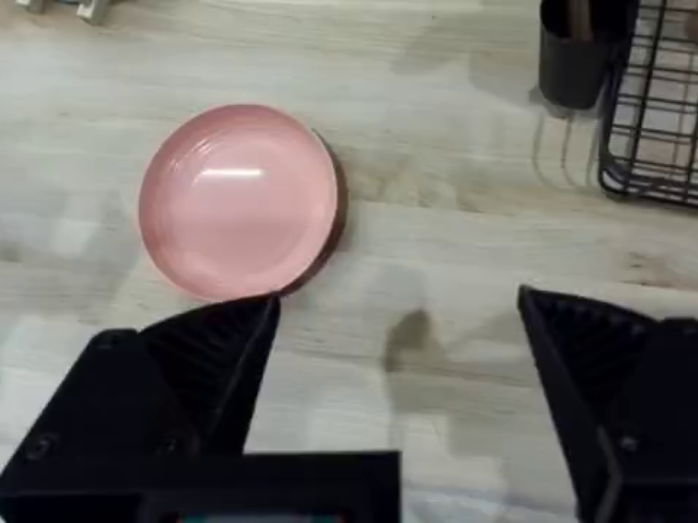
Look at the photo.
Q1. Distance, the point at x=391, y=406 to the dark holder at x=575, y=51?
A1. 29.2 centimeters

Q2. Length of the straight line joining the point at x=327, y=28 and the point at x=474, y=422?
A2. 37.2 centimeters

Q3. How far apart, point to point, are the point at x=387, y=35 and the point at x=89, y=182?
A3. 30.7 centimeters

